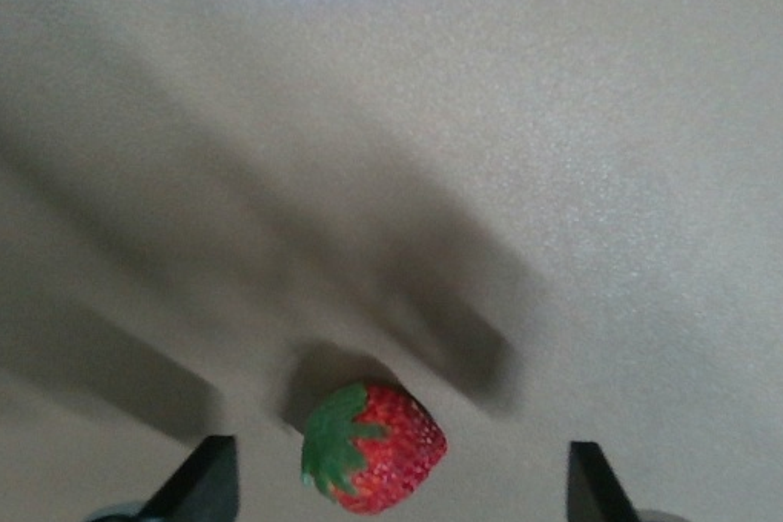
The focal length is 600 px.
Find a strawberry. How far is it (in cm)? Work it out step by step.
Location: (372, 444)
Endpoints: (322, 492), (415, 400)
Span in pixels = √((415 − 322)² + (492 − 400)²) = 131 px
Actual span ≈ 3.1 cm
Depth = focal length × actual span ÷ span in pixels = 600 × 3.1 ÷ 131 = 14.2 cm
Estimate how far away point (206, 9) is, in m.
0.120
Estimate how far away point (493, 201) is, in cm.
14.4
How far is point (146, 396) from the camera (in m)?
0.151
